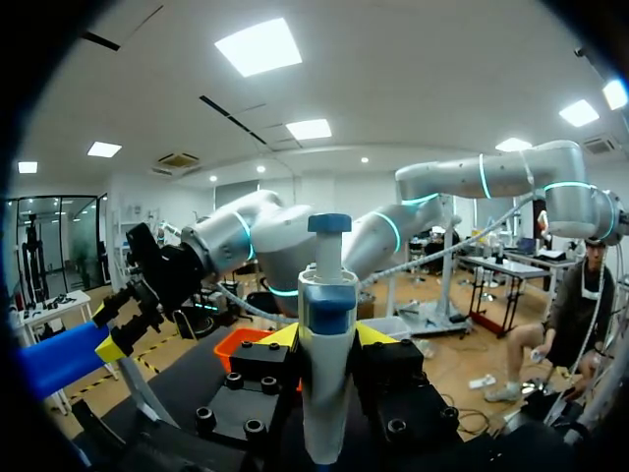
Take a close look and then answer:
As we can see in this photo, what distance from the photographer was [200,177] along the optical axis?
14.054ft

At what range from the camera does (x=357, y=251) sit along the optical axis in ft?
1.122

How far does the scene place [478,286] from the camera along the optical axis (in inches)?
79.03

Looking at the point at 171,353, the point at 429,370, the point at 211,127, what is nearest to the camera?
the point at 429,370

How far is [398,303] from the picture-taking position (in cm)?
284.6

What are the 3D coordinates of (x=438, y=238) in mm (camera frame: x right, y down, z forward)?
(2534, -160, 4151)

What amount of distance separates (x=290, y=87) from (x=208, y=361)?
237.0cm

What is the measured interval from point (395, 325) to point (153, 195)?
211.33 inches

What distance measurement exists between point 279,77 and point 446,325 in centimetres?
304.6

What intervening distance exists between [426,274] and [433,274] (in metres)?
0.192

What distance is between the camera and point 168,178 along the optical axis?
3.860 meters

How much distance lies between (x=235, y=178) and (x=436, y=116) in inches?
191.49

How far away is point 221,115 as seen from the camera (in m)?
2.046

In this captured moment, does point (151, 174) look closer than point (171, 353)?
No

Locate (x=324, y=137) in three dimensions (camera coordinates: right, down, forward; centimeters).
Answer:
(0.3, -183.9, 320.3)

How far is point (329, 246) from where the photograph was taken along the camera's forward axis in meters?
0.086

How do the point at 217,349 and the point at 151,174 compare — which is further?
the point at 151,174

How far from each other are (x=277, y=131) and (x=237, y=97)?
1.108 metres

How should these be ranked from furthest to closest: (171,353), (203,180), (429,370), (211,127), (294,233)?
(203,180) → (211,127) → (171,353) → (429,370) → (294,233)

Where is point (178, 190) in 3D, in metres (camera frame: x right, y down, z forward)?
(-3.874, -1.468, 4.398)

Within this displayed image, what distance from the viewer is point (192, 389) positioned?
1.154ft

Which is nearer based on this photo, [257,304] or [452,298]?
[257,304]

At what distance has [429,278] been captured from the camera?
393.6cm
